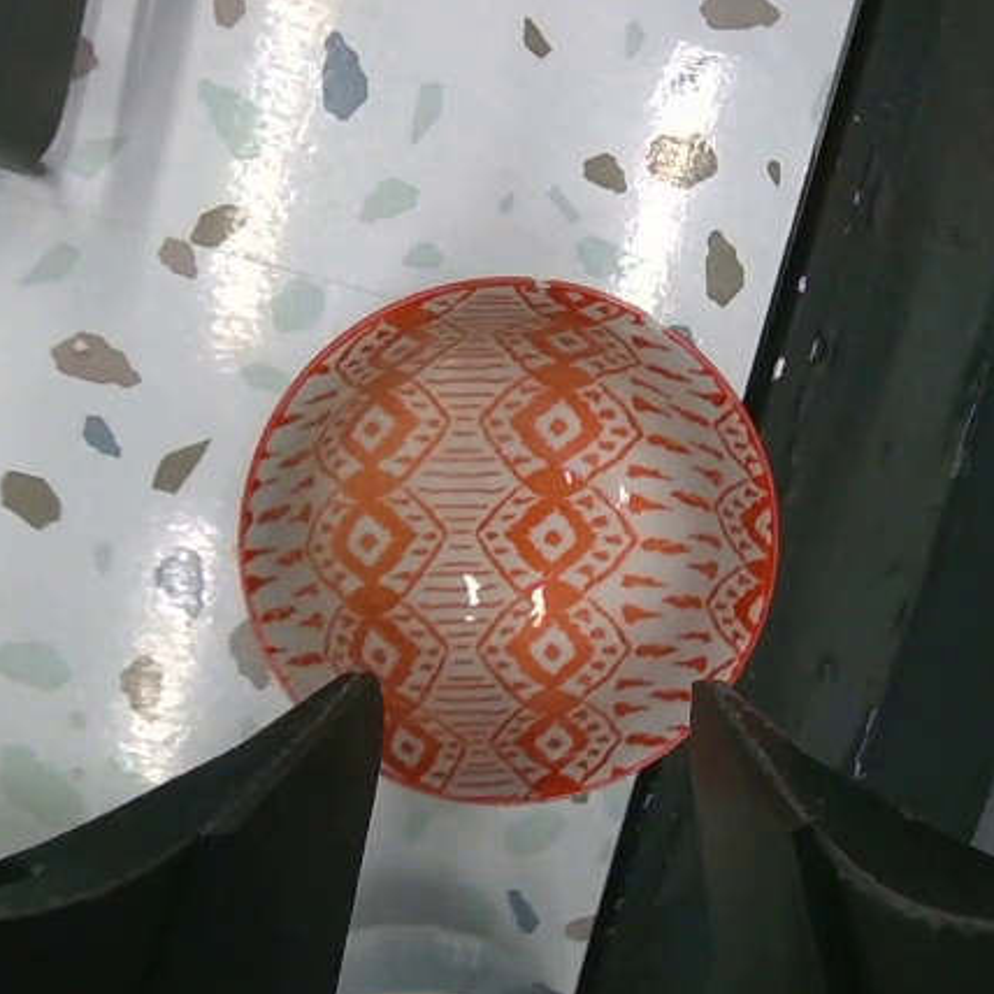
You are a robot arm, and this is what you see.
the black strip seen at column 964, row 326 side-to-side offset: Right 0.118 m.
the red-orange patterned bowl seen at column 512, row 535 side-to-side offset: Left 0.011 m.
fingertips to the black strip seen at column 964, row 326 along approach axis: 0.136 m.
